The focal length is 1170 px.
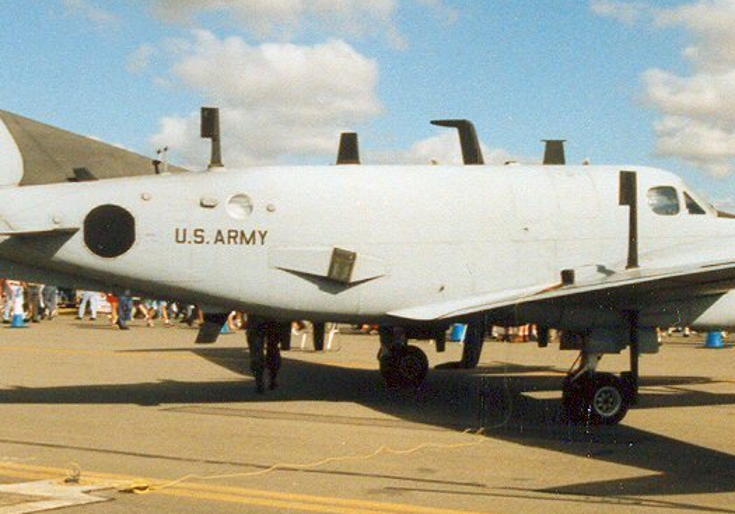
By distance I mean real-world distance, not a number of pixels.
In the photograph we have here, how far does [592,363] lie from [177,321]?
31.7 m

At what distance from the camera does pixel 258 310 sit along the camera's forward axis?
15284mm

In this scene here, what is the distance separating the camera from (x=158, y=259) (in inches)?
585

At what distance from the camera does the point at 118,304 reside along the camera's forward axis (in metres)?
38.2

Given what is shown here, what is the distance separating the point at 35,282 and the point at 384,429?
493cm

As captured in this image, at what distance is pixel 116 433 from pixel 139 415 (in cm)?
171

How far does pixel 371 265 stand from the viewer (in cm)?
1529

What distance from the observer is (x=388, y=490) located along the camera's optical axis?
9737 millimetres

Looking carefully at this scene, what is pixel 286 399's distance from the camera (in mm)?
17051

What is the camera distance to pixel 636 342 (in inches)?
550

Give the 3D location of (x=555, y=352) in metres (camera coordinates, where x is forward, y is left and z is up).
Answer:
(27.80, -4.51, -2.29)

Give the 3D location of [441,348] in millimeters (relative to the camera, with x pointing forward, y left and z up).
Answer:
(17697, -1134, -1383)

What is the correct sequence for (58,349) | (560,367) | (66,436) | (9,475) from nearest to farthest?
(9,475) → (66,436) → (560,367) → (58,349)

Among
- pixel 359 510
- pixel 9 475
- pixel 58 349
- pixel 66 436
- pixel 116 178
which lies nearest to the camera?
pixel 359 510

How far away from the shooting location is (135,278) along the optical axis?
14.9 metres

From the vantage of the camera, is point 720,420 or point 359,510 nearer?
point 359,510

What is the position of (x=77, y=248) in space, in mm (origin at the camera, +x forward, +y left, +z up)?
(14572, 3520, 100)

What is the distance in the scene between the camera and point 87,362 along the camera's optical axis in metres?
24.2

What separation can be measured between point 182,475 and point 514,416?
18.4 feet

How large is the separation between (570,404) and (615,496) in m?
4.37

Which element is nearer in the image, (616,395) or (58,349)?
(616,395)

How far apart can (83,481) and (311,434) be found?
3430mm

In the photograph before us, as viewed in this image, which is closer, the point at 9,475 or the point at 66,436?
the point at 9,475
